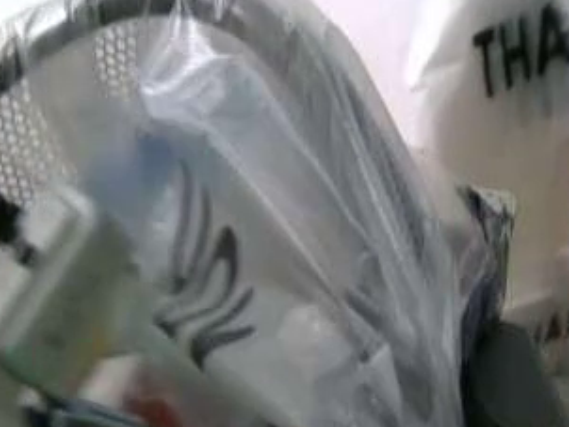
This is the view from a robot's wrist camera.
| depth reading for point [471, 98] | 357 millimeters |
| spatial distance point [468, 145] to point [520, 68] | 55 millimeters |
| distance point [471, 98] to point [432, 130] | 30 millimeters |
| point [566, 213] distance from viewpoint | 375 millimeters |
